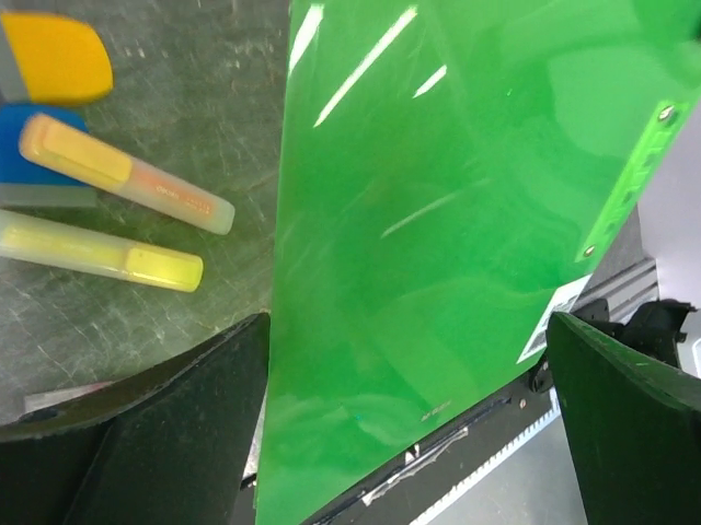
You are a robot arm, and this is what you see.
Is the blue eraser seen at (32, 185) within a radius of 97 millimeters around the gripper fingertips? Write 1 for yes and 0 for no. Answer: 0
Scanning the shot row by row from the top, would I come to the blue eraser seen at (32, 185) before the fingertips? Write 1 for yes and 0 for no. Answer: 1
